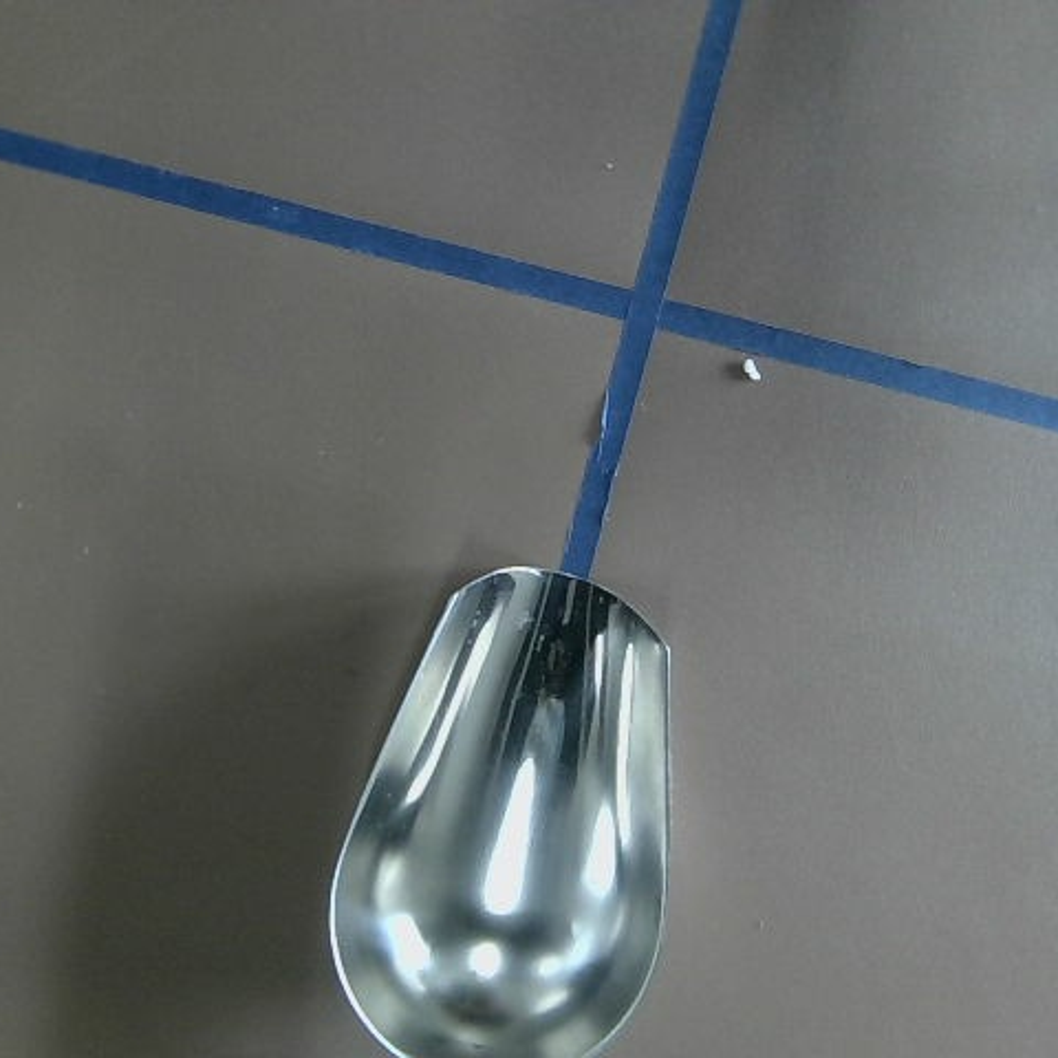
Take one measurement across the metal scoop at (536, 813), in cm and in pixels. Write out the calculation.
Actual size ≈ 9.7 cm
Edges: (358, 813), (666, 813)
Apparent size = 666 − 358 = 308 px
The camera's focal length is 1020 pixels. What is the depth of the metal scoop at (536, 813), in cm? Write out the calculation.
Distance from the camera = focal length × actual size ÷ apparent size = 1020 × 9.7 ÷ 308 = 32.1 cm
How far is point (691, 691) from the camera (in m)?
0.34
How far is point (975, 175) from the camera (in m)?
0.33
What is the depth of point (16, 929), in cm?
33.7
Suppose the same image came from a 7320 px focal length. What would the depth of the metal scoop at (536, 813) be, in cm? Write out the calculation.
Distance from the camera = focal length × actual size ÷ apparent size = 7320 × 9.7 ÷ 308 = 230.5 cm
